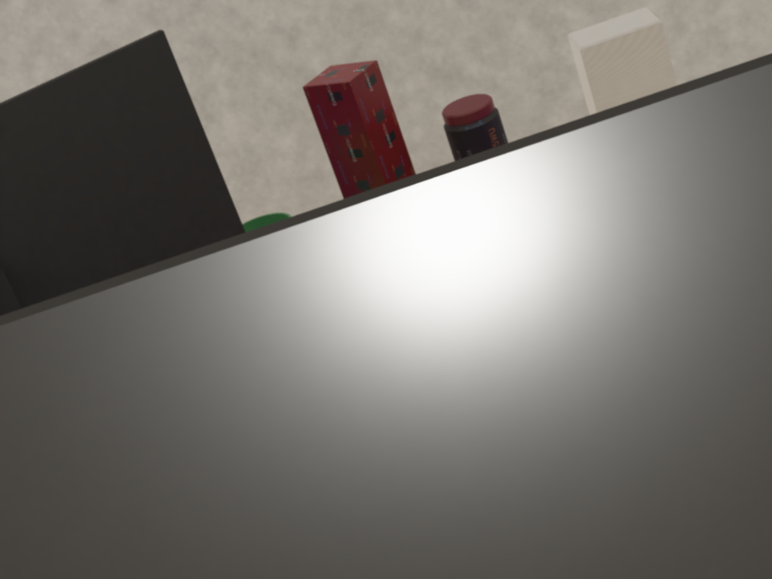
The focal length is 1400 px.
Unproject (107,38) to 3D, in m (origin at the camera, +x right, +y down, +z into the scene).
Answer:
(-0.804, -0.726, 4.032)

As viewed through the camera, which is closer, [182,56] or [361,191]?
[361,191]

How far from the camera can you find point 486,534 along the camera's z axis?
117.0 centimetres

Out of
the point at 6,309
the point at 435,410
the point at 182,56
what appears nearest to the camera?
the point at 435,410

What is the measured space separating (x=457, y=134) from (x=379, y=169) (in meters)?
0.108

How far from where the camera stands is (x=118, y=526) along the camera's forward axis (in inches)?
44.71

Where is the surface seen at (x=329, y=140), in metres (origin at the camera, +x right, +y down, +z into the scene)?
(-0.072, -0.188, 1.765)

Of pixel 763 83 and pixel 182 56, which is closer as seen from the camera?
pixel 763 83

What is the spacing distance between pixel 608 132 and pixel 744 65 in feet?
0.369

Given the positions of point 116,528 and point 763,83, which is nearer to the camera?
point 763,83

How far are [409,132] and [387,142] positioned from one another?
2.315 meters

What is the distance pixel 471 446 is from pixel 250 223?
0.705 meters

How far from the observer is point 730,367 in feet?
3.685

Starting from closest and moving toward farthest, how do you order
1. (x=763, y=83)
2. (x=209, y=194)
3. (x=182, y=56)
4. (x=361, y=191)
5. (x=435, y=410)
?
(x=763, y=83), (x=435, y=410), (x=209, y=194), (x=361, y=191), (x=182, y=56)

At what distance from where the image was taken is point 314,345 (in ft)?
3.552

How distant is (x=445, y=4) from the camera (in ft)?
12.669

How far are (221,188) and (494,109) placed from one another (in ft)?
1.621

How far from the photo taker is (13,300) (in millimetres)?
1299

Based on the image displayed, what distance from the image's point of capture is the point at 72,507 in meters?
1.125

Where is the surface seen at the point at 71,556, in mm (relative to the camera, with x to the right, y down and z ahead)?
(-258, 219, 1144)

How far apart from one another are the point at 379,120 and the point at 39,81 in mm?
2619

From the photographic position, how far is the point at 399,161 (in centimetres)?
177.9

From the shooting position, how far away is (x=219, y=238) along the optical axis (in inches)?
55.62
